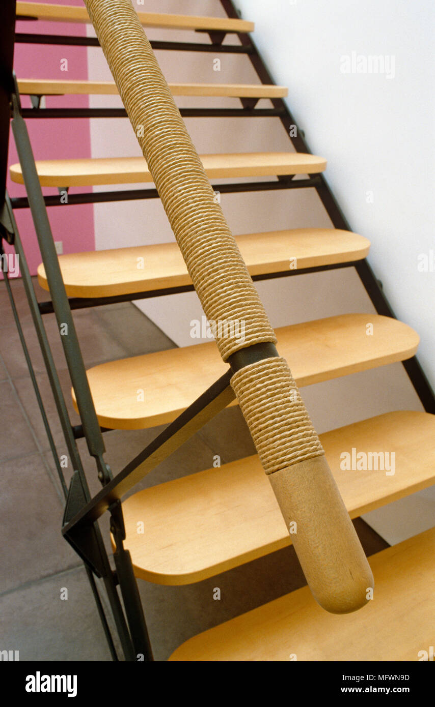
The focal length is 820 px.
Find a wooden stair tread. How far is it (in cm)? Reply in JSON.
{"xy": [206, 367], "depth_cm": 205.0}
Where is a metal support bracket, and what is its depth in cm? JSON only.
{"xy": [83, 531], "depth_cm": 143.3}
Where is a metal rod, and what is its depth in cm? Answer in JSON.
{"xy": [59, 294], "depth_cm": 148.8}
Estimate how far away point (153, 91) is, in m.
1.024
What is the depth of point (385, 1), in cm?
230.2
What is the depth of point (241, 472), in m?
1.981
